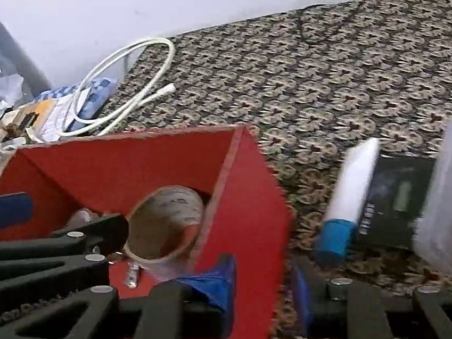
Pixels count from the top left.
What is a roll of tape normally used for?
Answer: Sticking or sealing things
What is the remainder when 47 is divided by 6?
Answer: The remainder is 5.
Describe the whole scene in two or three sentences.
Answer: A red open box holding a roll of tape and some small items sits on a brown and black patterned cloth. To its right are a white tube with a blue cap and a flat black item, and a coiled white cable lies behind the box. Black gripper fingers reach in along the bottom of the view.
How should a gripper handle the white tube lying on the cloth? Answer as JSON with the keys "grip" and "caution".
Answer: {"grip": "close gently around the tube's body", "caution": "avoid squeezing hard, as it may deform or leak"}
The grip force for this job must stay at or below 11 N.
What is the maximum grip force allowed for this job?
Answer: The maximum grip force allowed is 11 N.
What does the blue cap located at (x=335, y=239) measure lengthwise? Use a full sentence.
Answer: A ruler laid along the blue cap located at (x=335, y=239) would read about 4.0 cm.
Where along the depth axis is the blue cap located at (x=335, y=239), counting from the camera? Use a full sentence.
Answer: The camera sees the blue cap located at (x=335, y=239) at a depth of 30.7 cm.
